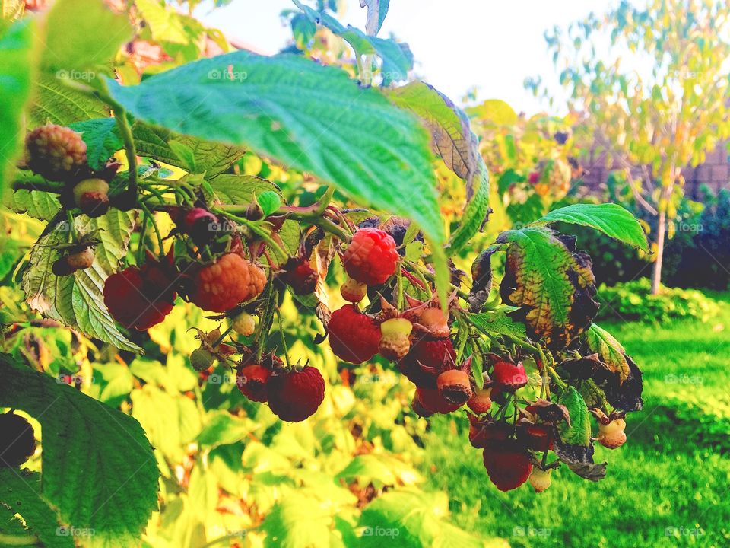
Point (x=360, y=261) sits 228 mm from the camera.
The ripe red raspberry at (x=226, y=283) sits 225 mm from the camera.
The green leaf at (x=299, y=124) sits 210 mm from the camera.
